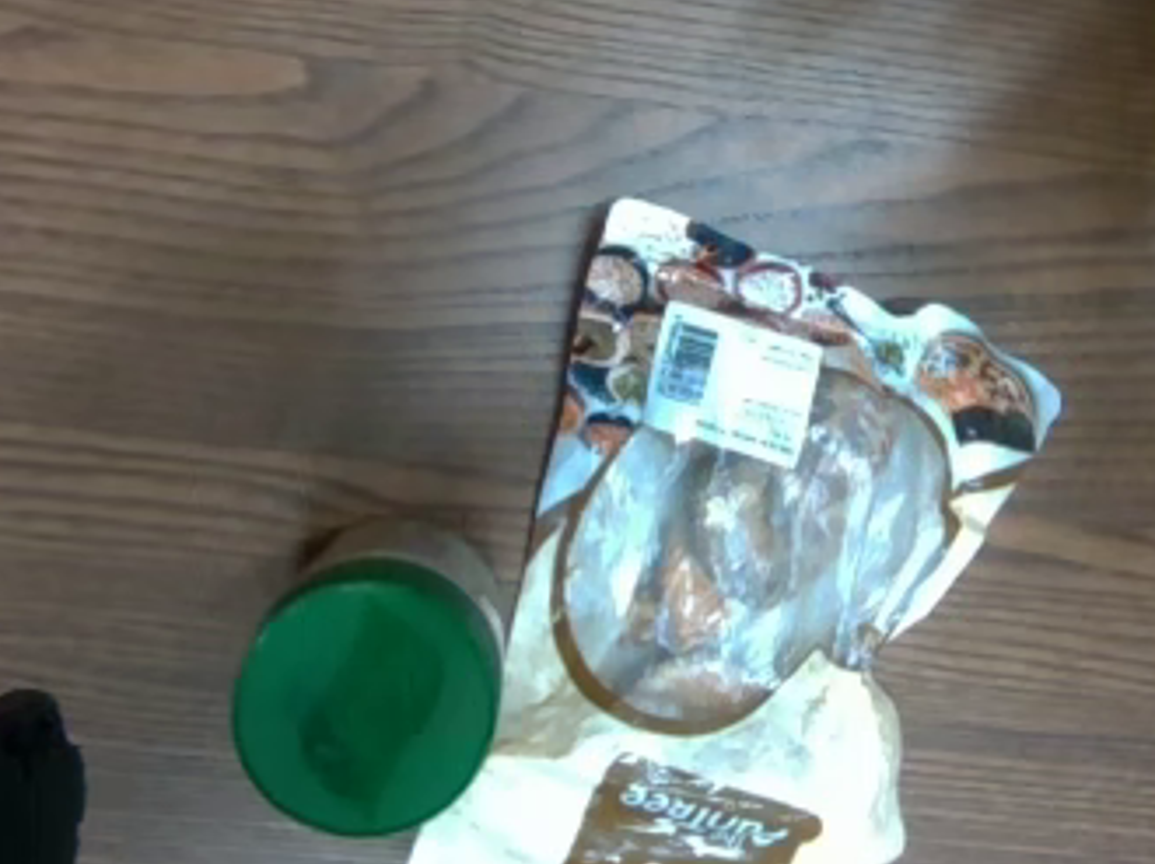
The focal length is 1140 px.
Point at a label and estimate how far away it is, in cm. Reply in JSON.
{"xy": [740, 372], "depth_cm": 34.0}
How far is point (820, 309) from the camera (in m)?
0.352
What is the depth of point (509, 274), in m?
0.363
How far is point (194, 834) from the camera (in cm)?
36.0
